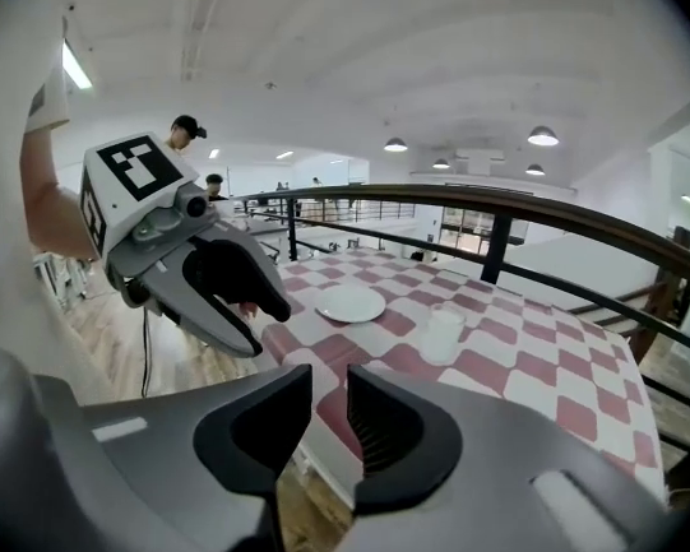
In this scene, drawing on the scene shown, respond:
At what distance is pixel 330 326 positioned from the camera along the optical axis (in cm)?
34.8

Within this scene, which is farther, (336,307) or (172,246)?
(336,307)

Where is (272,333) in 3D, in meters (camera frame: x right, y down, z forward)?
(-0.129, 0.104, 0.324)

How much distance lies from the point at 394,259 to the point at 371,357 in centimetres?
49.9

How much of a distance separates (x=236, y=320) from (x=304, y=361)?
177 mm

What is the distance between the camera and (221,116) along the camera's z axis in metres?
2.466

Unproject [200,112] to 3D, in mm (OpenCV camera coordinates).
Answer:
(-2502, -2899, 2213)

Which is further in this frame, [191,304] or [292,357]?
[292,357]

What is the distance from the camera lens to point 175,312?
99 millimetres

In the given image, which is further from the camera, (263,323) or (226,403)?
(263,323)

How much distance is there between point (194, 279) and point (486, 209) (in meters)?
0.728

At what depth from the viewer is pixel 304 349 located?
29.1 cm

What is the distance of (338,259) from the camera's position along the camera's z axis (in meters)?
0.710

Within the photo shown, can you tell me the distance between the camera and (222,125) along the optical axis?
2.581 metres

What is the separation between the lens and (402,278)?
56.6cm

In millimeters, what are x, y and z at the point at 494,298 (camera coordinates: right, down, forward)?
(403, 64, 455)

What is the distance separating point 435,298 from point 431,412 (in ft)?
1.461

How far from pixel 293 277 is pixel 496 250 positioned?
26.15 inches

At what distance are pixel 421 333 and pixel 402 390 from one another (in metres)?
0.297

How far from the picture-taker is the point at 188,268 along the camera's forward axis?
0.118 m

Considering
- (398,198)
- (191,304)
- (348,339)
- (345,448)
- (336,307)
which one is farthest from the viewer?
(398,198)

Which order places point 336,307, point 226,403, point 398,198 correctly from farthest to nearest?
point 398,198
point 336,307
point 226,403

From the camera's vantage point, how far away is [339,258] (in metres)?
0.719
